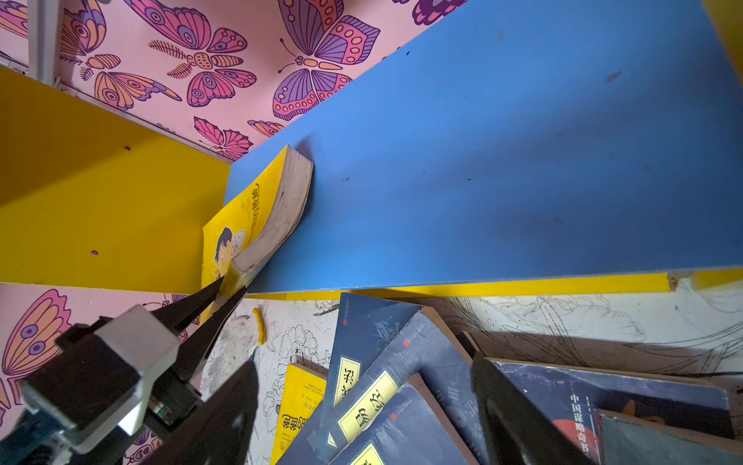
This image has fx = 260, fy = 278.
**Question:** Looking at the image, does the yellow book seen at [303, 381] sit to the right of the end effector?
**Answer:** no

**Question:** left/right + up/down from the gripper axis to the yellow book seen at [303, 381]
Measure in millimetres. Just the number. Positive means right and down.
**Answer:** -97, 285

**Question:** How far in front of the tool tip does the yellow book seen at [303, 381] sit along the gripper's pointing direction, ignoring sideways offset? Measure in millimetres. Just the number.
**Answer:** 195

